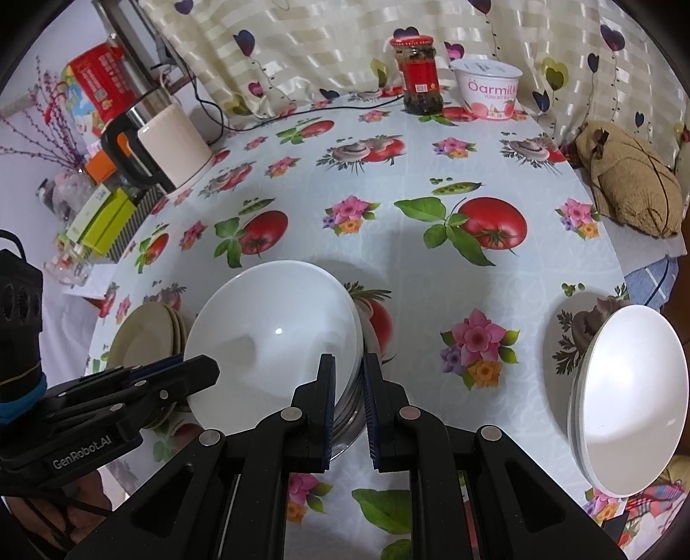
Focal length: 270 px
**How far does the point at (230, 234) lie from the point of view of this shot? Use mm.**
311 millimetres.

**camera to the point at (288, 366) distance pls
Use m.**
0.170 metres.

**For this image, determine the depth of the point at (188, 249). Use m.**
0.330 metres.

